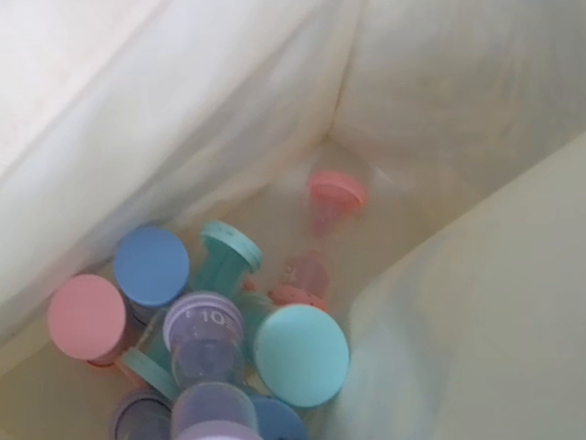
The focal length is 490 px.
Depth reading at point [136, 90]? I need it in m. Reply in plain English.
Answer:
Its depth is about 0.139 m.
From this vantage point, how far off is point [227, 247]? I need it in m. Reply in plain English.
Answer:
Roughly 0.307 m.
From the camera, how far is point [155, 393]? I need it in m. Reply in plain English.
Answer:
About 0.288 m.
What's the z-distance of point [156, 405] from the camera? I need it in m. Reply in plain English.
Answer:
About 0.288 m.
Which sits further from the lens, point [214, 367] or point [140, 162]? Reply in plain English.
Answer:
That would be point [214, 367].
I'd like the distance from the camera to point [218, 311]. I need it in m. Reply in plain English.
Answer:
That's 0.261 m.
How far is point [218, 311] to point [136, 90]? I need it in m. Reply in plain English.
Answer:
I get 0.146 m.
